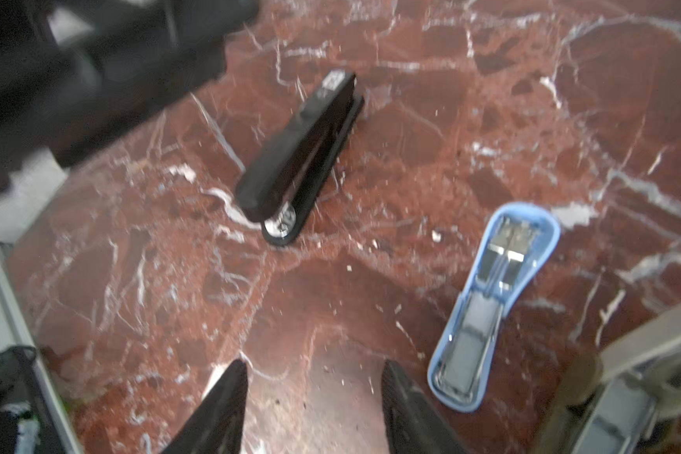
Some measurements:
**Scanning the image like a line of English text, which would you come to first, the shut black stapler at (302, 156) or the blue stapler at (493, 302)?**
The shut black stapler.

**In a pixel editor, which arrow, left or right, would you hold to drag a marker placed on the shut black stapler at (302, 156) over to the blue stapler at (493, 302)?**
Right.

